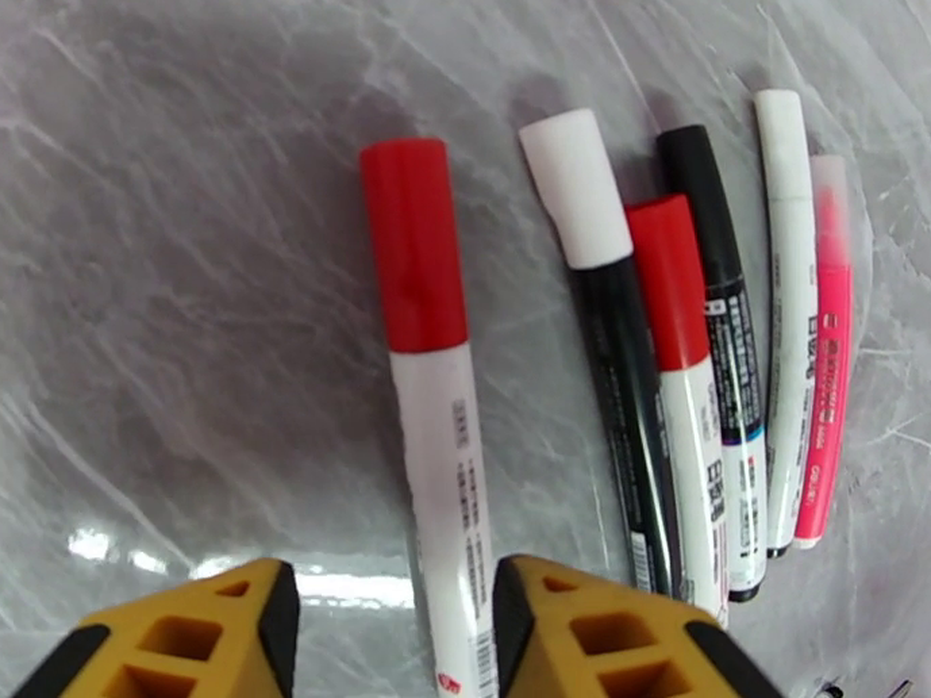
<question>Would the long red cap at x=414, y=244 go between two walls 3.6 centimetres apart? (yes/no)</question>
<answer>yes</answer>
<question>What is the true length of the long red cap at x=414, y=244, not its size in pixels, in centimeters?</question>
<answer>3.8</answer>
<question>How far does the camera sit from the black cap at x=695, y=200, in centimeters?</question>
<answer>11.6</answer>
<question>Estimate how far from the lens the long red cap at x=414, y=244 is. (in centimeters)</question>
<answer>9.9</answer>
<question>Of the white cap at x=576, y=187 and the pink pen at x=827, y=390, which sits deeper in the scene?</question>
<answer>pink pen</answer>
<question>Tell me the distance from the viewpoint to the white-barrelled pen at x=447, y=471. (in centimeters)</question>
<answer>10.5</answer>
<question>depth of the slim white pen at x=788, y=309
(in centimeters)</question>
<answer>13.1</answer>
